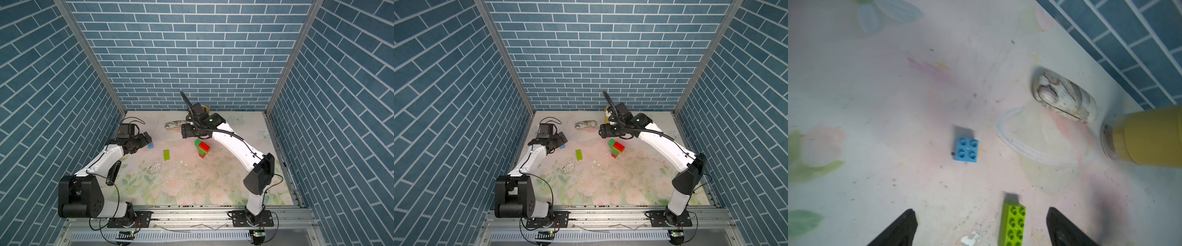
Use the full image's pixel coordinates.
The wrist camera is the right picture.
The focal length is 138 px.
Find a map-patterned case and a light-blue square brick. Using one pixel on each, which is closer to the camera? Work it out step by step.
Map-patterned case: at (1065, 98), depth ~ 25.7 cm
Light-blue square brick: at (966, 149), depth ~ 20.2 cm
Comparison: 20.2 < 25.7
Answer: light-blue square brick
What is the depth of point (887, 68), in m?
0.19
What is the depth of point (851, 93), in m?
0.18
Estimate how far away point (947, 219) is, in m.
0.20
